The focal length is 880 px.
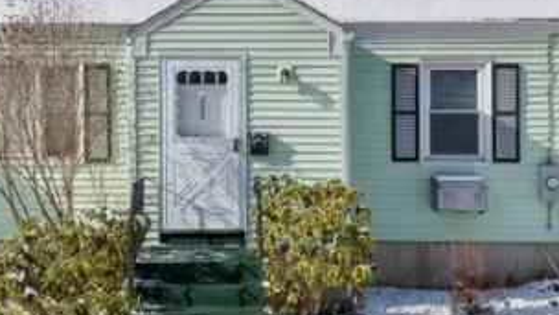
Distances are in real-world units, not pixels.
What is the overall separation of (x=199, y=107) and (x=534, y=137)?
4336mm

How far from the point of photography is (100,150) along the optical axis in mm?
11121

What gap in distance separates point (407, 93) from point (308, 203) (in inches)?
115

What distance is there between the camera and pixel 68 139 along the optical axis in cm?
1016

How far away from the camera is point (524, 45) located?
38.2 feet

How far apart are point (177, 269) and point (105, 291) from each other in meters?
1.31

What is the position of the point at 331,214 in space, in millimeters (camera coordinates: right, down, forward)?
(516, 572, 9020)

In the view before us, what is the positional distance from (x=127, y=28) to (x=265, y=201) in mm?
3039

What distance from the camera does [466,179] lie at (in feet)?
37.4

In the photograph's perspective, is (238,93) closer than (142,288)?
No

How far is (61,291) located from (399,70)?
543cm

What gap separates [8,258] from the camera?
27.6 feet

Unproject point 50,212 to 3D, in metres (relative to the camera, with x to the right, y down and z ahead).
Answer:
(-2.88, 0.70, 10.90)

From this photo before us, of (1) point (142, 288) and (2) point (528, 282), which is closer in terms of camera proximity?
(1) point (142, 288)

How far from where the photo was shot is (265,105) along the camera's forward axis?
436 inches

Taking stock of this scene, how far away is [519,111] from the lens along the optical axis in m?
11.7

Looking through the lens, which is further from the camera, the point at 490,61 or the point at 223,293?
the point at 490,61

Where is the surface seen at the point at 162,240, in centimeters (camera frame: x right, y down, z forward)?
(-146, 103, 1095)

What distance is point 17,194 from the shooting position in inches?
404

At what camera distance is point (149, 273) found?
957cm

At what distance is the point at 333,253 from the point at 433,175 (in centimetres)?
316
